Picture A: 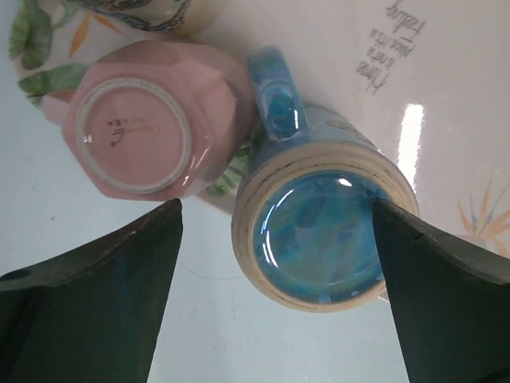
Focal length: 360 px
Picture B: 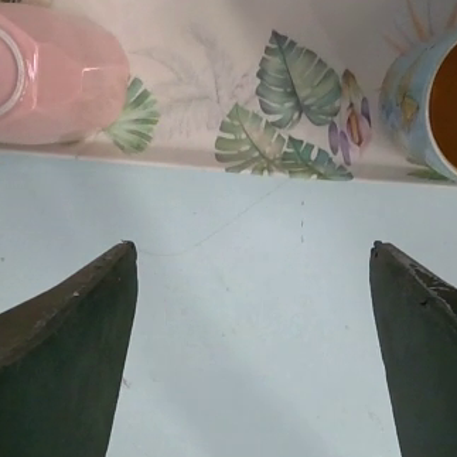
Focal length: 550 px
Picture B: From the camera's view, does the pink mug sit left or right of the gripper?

Left.

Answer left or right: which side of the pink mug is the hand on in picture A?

Right.

